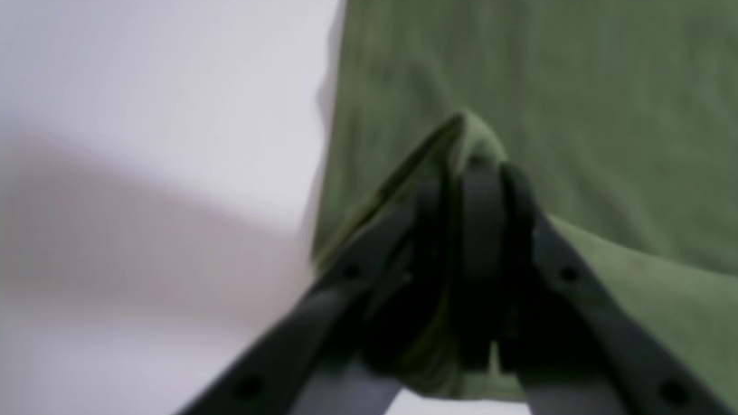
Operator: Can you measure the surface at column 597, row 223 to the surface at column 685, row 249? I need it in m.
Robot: That's roughly 0.044 m.
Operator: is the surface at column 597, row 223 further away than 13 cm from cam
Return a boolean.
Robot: True
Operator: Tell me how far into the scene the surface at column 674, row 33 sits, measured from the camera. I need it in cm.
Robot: Maybe 25.0 cm.
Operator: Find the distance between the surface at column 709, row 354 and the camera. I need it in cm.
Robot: I'd say 18.4 cm.
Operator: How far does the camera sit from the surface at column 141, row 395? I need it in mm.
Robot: Roughly 213 mm.
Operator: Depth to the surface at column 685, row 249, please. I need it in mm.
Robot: Around 208 mm.
